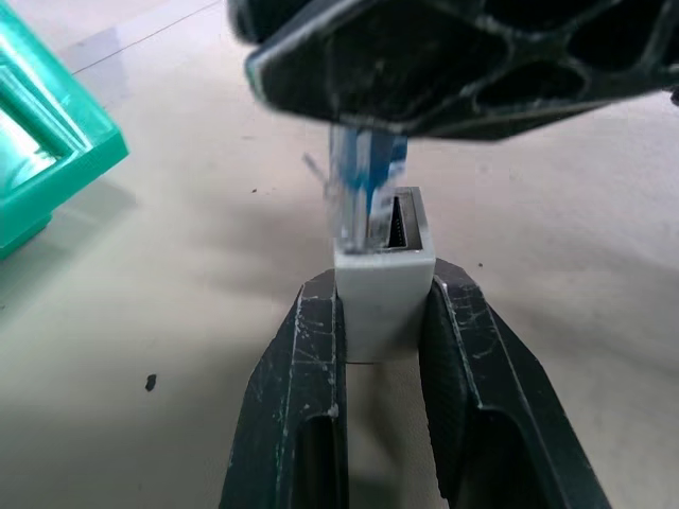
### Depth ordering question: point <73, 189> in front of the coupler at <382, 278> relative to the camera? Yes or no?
No.

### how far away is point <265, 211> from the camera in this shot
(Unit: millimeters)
130

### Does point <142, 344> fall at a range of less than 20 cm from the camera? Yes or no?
Yes.

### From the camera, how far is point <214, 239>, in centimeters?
12.2

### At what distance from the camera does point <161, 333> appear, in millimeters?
103

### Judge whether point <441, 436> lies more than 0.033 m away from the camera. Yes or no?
Yes.

